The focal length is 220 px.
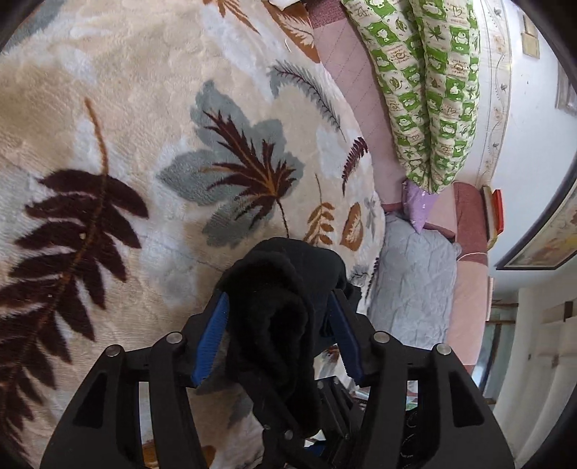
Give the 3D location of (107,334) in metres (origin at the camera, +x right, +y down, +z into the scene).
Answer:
(-0.085, 0.049, 0.079)

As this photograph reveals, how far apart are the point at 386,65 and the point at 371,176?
13.49 inches

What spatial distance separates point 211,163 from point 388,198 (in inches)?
27.36

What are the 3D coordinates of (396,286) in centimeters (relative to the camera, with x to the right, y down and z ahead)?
(39.6, 16.6, 64.9)

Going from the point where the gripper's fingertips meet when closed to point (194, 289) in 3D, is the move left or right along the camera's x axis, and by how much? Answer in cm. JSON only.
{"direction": "left", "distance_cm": 5.2}

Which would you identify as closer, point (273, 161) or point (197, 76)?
point (197, 76)

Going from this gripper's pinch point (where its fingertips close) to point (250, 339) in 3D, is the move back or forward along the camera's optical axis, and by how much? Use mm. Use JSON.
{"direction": "back", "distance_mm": 20}

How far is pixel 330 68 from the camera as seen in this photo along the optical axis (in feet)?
1.08

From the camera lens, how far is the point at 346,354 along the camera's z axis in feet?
0.26

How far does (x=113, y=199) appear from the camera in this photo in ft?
0.27

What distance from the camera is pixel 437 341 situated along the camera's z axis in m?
0.59

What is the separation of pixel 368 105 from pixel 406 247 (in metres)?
0.51

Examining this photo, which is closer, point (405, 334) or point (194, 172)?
point (194, 172)

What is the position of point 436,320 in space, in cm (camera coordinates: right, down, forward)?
(58.0, 30.6, 61.8)

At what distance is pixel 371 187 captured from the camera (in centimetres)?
57.6

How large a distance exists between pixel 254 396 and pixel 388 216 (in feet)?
2.60

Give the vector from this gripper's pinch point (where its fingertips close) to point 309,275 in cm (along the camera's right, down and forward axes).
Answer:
(3.4, 0.6, 10.2)

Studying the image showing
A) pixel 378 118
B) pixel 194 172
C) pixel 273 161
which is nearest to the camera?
pixel 194 172

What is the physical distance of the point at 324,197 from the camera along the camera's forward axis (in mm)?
304

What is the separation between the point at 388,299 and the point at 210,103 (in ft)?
2.36

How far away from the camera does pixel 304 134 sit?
0.25 meters

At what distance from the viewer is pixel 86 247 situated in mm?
72

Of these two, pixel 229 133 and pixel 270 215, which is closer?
pixel 229 133

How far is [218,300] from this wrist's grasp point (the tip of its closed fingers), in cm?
3.9

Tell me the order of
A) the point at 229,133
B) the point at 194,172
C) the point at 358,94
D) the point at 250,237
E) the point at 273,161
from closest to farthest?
1. the point at 194,172
2. the point at 229,133
3. the point at 250,237
4. the point at 273,161
5. the point at 358,94

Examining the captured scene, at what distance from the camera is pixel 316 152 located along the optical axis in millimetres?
277

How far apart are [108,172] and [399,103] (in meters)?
0.44
